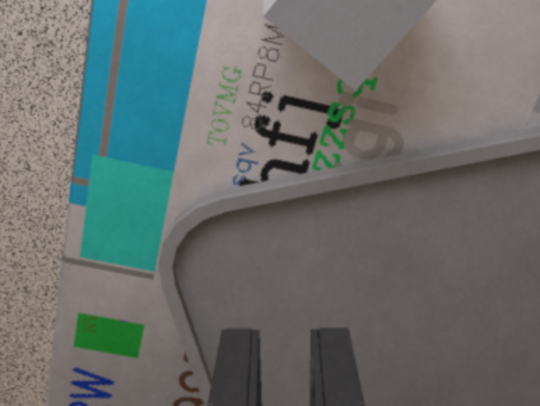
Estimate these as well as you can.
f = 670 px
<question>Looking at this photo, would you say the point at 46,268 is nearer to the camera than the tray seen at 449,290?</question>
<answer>no</answer>
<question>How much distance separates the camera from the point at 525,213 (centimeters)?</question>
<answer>35.7 cm</answer>
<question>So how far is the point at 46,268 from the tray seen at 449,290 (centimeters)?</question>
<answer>112.0 cm</answer>
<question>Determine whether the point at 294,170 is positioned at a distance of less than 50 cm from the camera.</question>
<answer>yes</answer>
